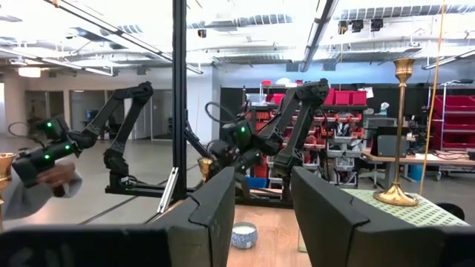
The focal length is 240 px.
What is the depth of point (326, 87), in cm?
74.8
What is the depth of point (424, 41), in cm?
399.5
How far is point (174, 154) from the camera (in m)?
0.784
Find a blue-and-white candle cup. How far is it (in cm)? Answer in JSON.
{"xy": [245, 229], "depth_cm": 52.5}
